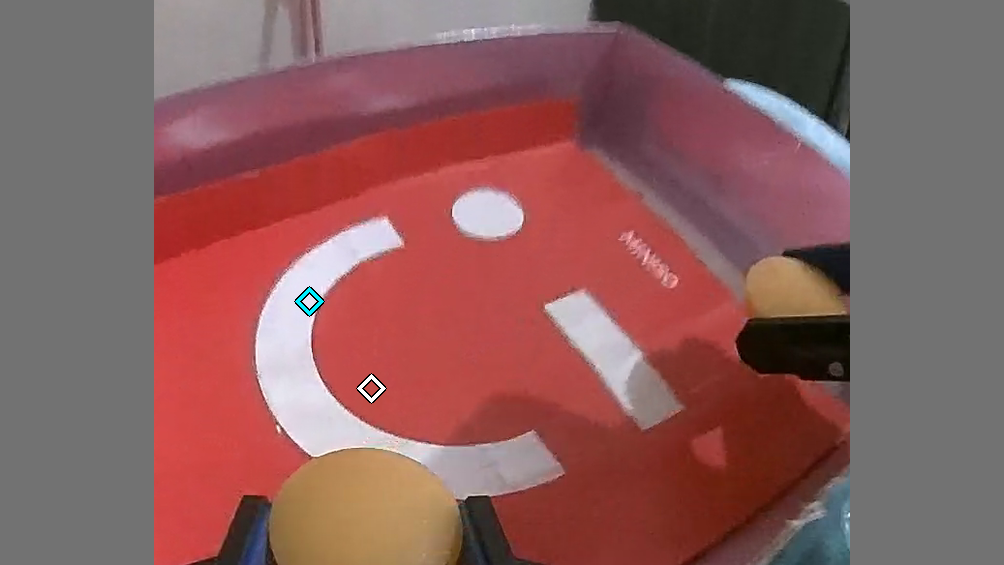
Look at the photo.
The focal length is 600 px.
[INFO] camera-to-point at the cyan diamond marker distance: 0.216 metres
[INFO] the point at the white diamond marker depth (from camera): 0.194 metres
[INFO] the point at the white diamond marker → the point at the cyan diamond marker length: 0.047 metres
